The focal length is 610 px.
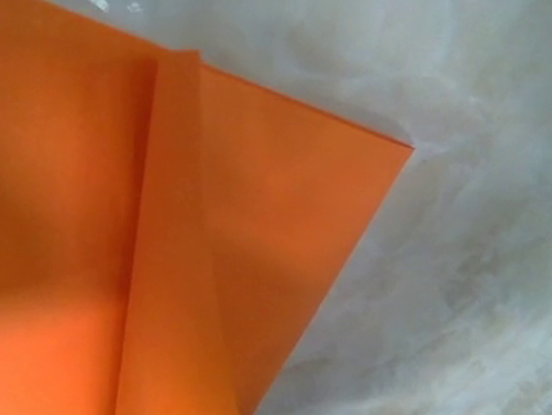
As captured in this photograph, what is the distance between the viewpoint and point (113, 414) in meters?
0.118

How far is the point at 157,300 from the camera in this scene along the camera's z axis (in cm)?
9.9

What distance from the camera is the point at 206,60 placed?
0.306 ft

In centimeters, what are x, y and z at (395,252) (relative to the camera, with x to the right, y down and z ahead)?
(3.0, 1.2, 15.8)

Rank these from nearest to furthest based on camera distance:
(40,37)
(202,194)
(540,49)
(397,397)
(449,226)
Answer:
(40,37) → (202,194) → (540,49) → (449,226) → (397,397)

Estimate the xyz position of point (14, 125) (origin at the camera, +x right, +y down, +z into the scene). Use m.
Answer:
(-0.036, -0.011, 0.079)

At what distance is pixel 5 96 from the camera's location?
0.076 meters

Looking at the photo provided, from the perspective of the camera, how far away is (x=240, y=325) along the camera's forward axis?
0.133 meters

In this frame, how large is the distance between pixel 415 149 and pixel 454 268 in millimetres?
57

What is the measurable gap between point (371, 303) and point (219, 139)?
0.265 feet

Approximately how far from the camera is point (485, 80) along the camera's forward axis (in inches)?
5.50

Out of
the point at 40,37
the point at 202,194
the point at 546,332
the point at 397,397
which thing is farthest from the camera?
the point at 546,332

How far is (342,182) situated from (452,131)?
3.2 centimetres

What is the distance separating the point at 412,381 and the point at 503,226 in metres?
0.064

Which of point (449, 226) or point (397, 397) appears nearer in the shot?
point (449, 226)

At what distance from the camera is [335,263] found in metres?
0.143

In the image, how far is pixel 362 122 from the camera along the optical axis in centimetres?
12.2

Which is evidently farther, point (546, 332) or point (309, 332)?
point (546, 332)

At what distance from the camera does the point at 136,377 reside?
4.05 inches

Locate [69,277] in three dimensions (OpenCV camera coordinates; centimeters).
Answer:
(-3.4, 1.2, 9.8)

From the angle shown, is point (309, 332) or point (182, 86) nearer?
point (182, 86)

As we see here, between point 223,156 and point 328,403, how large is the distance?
108 millimetres
